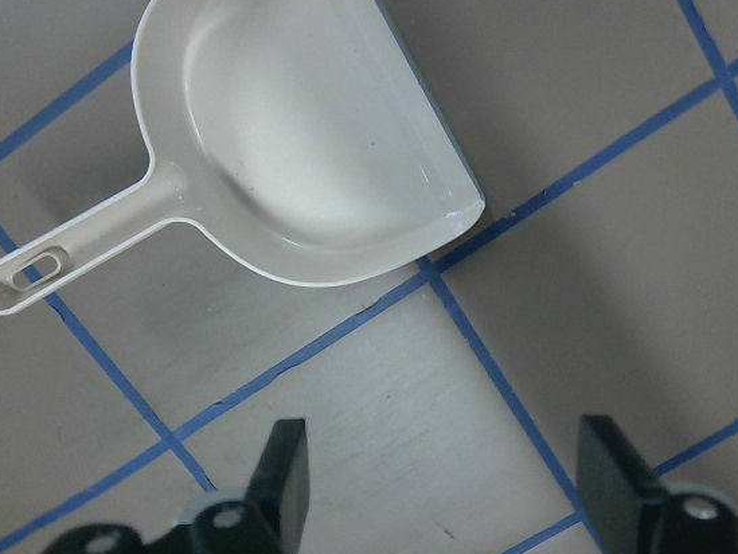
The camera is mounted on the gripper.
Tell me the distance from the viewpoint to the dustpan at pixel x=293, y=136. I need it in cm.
42.7 centimetres
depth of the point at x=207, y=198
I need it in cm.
42.9 centimetres
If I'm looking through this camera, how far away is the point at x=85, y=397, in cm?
48.4 centimetres
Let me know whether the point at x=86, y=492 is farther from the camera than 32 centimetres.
yes
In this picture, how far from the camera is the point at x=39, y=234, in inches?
17.8 inches
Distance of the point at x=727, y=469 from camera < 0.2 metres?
no
